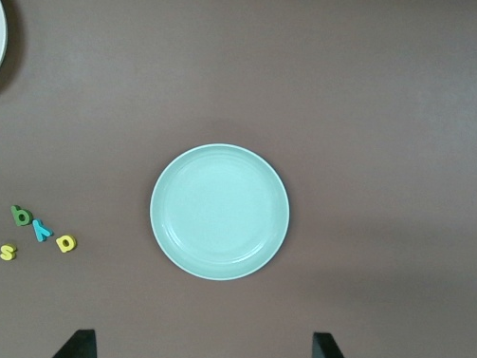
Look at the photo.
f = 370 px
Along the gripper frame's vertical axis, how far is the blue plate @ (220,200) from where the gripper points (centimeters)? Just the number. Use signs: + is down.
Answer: -2.4
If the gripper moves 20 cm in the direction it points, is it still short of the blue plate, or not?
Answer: yes
